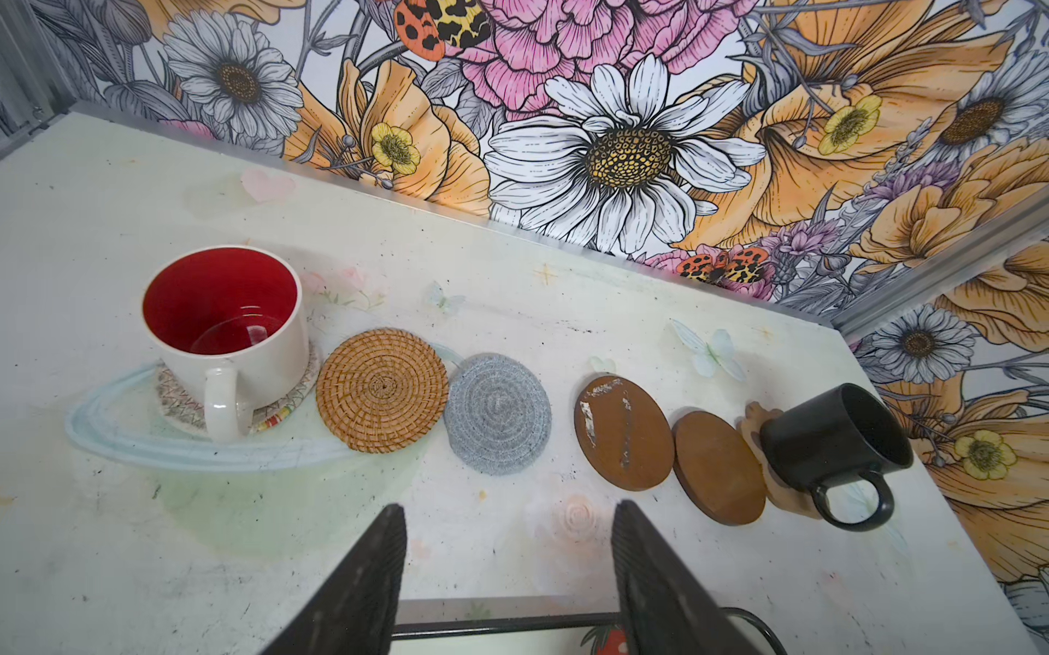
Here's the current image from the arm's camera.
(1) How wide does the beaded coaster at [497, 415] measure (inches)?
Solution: Roughly 3.9 in
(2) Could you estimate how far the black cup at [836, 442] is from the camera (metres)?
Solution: Roughly 0.364 m
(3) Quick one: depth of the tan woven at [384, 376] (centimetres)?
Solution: Roughly 32.6 cm
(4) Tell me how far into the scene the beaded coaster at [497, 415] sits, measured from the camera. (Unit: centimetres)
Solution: Roughly 34.1 cm
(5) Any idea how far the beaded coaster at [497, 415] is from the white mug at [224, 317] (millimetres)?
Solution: Roughly 234 mm
